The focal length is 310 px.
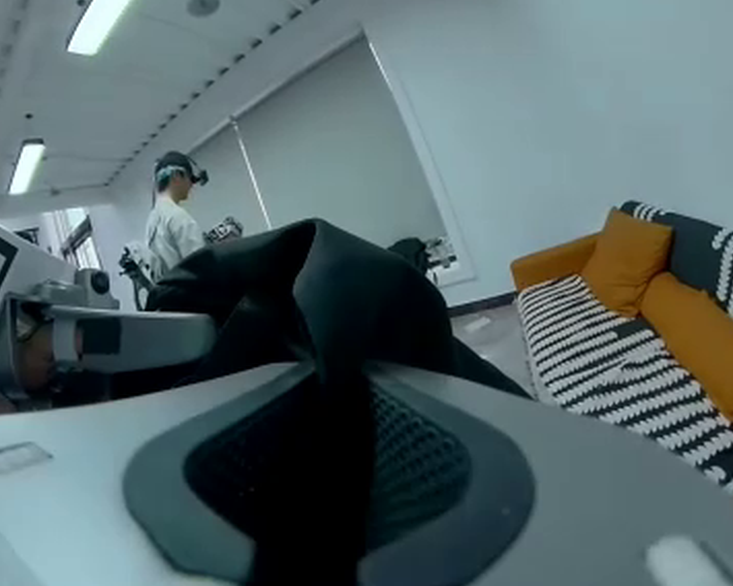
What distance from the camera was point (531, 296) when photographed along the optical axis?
1.476 m

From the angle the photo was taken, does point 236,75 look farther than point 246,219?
No

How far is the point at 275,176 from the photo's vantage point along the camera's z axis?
9.232 ft

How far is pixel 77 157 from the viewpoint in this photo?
2.514 m

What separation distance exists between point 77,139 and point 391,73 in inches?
126.81

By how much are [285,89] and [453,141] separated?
5.436 ft

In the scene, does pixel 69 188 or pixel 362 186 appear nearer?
pixel 362 186

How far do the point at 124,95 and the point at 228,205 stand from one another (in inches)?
61.69

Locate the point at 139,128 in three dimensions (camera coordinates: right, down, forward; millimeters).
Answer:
(-2529, -1701, 2608)

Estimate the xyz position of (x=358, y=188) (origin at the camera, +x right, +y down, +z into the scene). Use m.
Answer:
(-0.064, -0.881, 2.553)

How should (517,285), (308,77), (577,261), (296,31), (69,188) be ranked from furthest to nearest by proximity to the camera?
1. (69,188)
2. (308,77)
3. (296,31)
4. (517,285)
5. (577,261)

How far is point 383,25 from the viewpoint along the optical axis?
5.849 ft

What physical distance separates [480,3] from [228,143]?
2740 millimetres

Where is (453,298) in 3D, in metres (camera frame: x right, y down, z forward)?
(0.674, 0.052, 2.454)

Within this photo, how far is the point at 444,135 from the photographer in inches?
78.60

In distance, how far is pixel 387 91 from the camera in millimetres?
2129

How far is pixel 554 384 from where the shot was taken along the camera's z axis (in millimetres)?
902

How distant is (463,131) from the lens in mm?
1938

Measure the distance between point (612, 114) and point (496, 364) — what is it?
53.48 inches

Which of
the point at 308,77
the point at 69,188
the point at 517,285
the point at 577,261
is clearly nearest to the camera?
the point at 577,261

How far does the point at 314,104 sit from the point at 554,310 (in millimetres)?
2419

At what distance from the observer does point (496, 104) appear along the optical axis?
178.1cm
